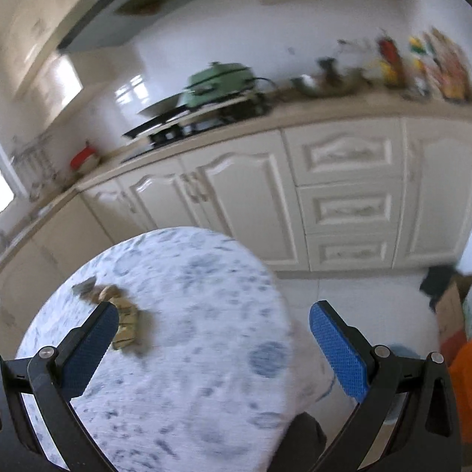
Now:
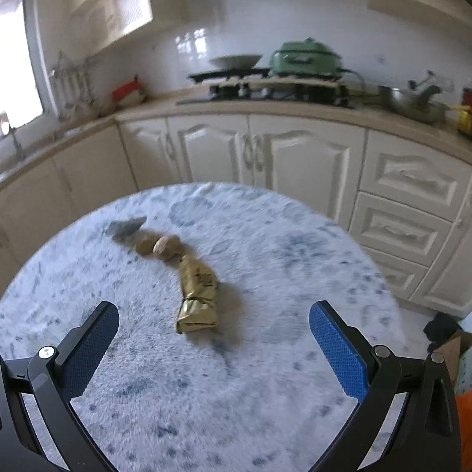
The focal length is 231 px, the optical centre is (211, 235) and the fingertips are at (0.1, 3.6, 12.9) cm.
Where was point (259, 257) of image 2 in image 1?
[167, 285]
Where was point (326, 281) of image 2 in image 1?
[214, 291]
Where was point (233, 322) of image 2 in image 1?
[148, 335]
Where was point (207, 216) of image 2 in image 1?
[137, 263]
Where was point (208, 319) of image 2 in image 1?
[127, 336]
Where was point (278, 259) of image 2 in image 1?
[180, 283]
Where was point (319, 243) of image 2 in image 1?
[213, 261]
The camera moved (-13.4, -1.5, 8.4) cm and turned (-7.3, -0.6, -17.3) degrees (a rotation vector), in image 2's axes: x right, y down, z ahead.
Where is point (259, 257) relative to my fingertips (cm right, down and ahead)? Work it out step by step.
Same point in image 1: (167, 285)
Lens distortion: small
With the camera's turn undone = (167, 285) rotated by (7.3, 0.6, 17.3) degrees = (162, 241)
Shift in x = 162 − 259 = -97 px
Pixels from centre = 162 − 211 = -49 px
Depth = (focal length × move right − pixels from centre × move ahead) ÷ shift = (231 × (-13.4) − (-49) × 8.4) ÷ (-97) = (-3095.4 − (-411.6)) ÷ (-97) = -2683.8 ÷ (-97) = 27.7 cm
Right of the camera ≈ 5.9 cm
Down from the camera ≈ 2.7 cm
From the fingertips = (right, down, depth) − fingertips = (5.9, 2.7, 27.7) − (0.1, 3.6, 12.9) = (5.8, -0.9, 14.8) cm
Is that point where the fingertips would close? no
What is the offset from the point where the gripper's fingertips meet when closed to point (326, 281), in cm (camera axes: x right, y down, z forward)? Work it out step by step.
Same point in image 1: (214, 291)
Lens distortion: too large to triangulate
Estimated depth ≈ 22.4 cm
Right of the camera ≈ 12.5 cm
Down from the camera ≈ 4.9 cm
From the fingertips = (right, down, depth) − fingertips = (12.5, 4.9, 22.4) − (0.1, 3.6, 12.9) = (12.4, 1.3, 9.5) cm
Is that point where the fingertips would close? no
